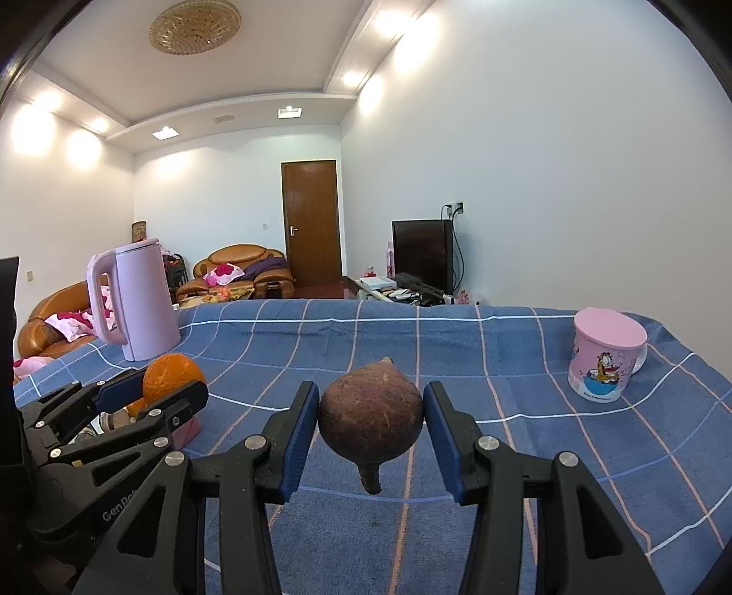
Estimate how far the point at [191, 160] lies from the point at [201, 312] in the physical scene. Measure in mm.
about 4385mm

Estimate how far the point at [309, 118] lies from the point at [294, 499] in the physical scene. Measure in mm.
about 4668mm

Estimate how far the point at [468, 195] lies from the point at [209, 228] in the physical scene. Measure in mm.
about 3751mm

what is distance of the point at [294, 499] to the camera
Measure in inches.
about 6.7in

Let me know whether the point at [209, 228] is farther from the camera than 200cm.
yes

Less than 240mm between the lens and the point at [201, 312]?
no

